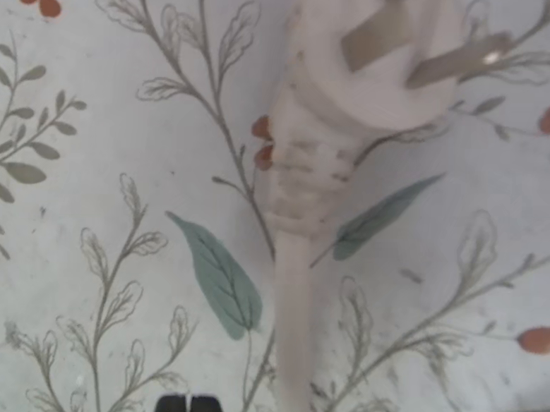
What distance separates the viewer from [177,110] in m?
0.12

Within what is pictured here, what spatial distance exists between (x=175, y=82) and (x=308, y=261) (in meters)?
0.06

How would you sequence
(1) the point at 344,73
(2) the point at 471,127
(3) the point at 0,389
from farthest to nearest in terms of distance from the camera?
(3) the point at 0,389 → (2) the point at 471,127 → (1) the point at 344,73

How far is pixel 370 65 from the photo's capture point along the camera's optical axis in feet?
0.31

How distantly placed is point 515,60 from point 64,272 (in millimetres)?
125

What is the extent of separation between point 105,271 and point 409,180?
8.3cm

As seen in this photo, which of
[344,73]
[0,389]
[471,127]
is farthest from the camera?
[0,389]

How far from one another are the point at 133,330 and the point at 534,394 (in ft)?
0.32

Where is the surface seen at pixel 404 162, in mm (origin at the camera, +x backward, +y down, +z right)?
(-117, -10, 29)

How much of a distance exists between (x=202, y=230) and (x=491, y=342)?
0.231 feet

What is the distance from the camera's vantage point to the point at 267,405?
0.13 m

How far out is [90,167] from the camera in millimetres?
128

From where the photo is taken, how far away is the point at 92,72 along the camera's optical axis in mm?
124

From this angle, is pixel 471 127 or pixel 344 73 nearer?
pixel 344 73

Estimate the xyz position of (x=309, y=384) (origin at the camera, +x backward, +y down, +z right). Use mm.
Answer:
(-127, 41, 7)

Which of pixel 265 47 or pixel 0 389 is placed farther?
pixel 0 389

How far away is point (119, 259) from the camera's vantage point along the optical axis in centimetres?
13.0

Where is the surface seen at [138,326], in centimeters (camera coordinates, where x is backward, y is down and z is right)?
(-13.1, 3.1, -3.9)

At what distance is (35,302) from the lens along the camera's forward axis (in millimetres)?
135

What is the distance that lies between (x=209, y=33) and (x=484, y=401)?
103 millimetres

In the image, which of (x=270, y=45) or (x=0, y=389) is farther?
(x=0, y=389)

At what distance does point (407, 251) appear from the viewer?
0.12 meters

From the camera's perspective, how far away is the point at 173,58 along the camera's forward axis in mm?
121
